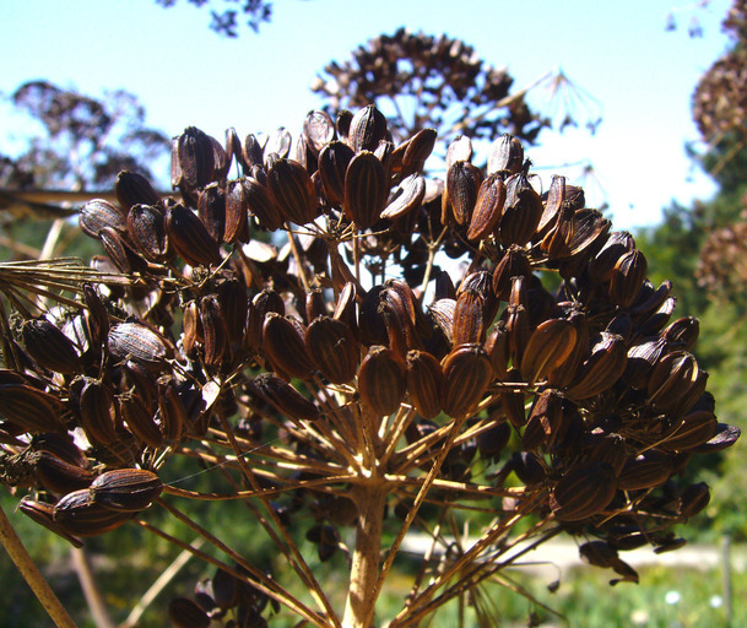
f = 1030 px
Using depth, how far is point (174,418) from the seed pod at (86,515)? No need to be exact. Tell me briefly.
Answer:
Roughly 2 cm.
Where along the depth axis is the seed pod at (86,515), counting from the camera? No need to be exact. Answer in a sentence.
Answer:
The camera is 18 cm from the seed pod at (86,515).
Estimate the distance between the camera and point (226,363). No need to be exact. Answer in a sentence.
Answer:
The camera is 20 cm from point (226,363).
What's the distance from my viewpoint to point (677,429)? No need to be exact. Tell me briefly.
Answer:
About 19 cm from the camera.
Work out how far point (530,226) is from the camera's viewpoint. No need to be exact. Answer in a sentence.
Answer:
Its depth is about 20 cm.
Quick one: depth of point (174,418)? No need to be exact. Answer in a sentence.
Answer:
I'd say 19 cm.
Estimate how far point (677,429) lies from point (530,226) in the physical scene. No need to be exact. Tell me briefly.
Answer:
approx 5 cm
